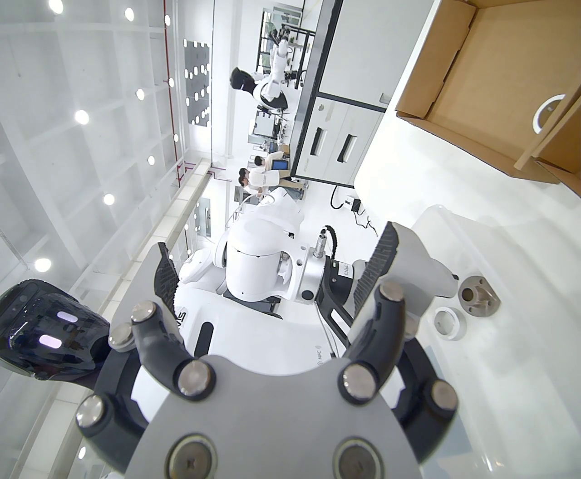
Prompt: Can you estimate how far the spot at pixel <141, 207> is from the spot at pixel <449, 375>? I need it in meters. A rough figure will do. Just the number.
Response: 6.68

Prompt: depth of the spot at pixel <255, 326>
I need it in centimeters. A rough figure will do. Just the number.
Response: 44

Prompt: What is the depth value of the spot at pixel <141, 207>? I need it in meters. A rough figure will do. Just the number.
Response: 5.67

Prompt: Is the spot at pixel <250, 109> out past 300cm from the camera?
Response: Yes

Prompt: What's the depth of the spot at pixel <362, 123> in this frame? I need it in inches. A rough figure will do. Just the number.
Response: 35

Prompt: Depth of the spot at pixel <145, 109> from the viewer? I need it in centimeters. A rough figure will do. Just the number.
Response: 519

